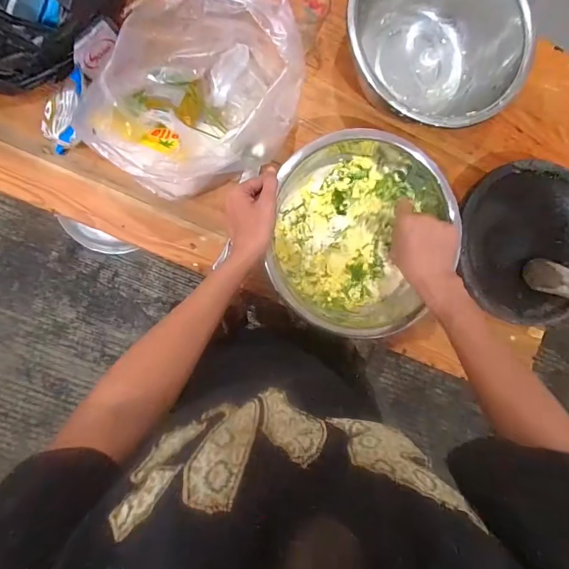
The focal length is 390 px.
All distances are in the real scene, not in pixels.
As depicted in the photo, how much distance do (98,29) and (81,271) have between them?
957 mm

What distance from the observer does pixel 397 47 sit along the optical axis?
593mm

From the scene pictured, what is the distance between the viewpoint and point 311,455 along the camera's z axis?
247mm

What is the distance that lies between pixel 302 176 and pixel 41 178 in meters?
0.366

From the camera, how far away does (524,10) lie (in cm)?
49.4

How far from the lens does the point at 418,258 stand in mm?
462

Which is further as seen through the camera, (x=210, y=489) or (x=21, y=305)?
(x=21, y=305)

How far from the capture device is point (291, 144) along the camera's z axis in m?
0.588

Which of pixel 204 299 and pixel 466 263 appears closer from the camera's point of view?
pixel 204 299

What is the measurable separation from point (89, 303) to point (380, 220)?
1.083 meters

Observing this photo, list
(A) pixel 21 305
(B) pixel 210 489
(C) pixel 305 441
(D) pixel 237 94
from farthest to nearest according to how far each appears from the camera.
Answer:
(A) pixel 21 305 → (D) pixel 237 94 → (C) pixel 305 441 → (B) pixel 210 489

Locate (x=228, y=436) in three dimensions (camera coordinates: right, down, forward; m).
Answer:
(-0.033, 0.090, 0.242)

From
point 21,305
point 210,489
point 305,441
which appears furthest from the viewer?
point 21,305

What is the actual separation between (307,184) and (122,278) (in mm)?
941

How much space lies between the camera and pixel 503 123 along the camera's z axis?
2.048 feet

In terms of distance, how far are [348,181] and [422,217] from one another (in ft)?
0.455

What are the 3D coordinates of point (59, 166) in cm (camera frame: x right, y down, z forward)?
(-31.5, -16.6, 53.8)

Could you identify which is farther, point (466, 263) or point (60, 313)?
point (60, 313)

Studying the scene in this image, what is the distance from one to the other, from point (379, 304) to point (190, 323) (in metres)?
0.304

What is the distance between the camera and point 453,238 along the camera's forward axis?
0.455 metres

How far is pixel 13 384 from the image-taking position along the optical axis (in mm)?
1272

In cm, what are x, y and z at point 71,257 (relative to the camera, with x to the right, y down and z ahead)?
(-68.5, -9.1, 126.2)

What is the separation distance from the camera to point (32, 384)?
1282mm
